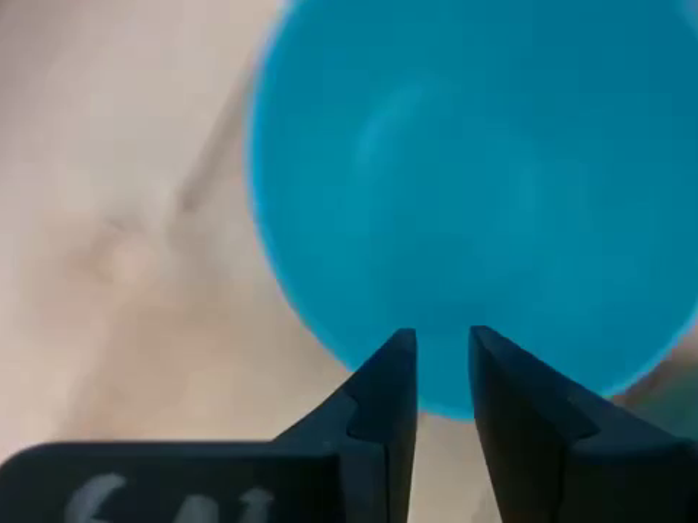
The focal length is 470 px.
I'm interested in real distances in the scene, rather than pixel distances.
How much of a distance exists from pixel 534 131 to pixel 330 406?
0.16m

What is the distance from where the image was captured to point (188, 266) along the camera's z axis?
19.0 centimetres

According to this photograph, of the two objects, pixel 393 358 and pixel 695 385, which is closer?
pixel 393 358

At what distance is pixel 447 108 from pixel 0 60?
0.16 meters

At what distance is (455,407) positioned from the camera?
0.12 metres

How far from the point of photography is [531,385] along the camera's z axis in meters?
0.07

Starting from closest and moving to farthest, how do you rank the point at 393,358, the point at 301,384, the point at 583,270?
the point at 393,358
the point at 583,270
the point at 301,384

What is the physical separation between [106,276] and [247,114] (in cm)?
8.2

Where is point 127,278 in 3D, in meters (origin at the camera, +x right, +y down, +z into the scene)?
(-0.084, 0.006, 0.188)

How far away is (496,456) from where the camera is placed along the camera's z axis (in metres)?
0.08

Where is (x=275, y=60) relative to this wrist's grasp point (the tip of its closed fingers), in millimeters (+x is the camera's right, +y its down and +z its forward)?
(-40, -71, 14)

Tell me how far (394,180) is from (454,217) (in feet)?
0.09

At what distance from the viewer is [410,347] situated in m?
0.09

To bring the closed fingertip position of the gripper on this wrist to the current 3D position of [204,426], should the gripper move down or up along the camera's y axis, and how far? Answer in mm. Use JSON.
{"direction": "down", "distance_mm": 46}

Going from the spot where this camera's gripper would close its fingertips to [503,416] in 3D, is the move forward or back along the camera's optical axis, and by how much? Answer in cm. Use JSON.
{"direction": "back", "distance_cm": 3.1}

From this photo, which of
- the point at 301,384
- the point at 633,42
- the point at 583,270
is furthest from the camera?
the point at 301,384

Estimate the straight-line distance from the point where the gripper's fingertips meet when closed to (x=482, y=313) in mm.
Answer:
81

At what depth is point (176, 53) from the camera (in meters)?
0.19

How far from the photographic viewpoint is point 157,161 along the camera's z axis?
18.7 cm

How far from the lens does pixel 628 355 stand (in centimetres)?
14.1

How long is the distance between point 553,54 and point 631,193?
0.06 meters

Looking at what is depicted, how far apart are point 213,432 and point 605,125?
0.634 ft

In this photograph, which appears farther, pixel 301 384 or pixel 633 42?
pixel 301 384

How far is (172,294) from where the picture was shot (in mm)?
190

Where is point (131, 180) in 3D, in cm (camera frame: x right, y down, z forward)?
(-8.1, -3.0, 18.7)

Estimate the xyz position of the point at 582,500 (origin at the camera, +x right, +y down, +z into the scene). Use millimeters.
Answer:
(27, 28, 51)

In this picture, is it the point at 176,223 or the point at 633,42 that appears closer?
the point at 633,42
